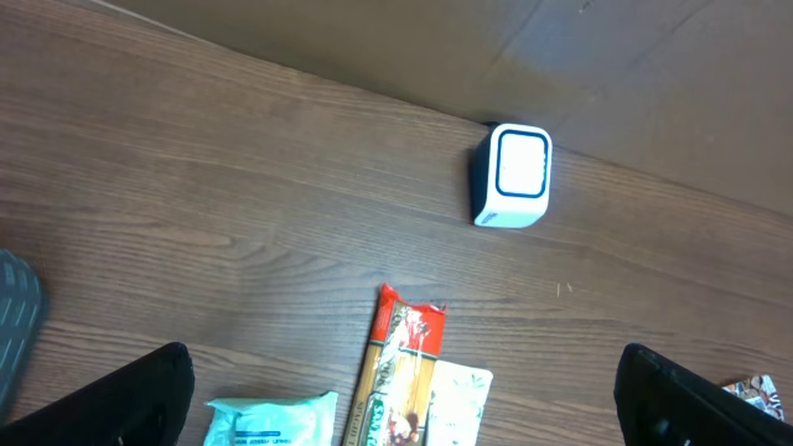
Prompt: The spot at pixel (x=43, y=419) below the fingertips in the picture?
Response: Yep.

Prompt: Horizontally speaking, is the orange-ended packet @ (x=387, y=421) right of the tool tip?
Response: nope

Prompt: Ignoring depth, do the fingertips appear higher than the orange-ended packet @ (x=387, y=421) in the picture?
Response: Yep.

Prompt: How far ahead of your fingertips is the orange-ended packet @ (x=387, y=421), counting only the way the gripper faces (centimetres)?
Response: Around 22.1 centimetres forward.

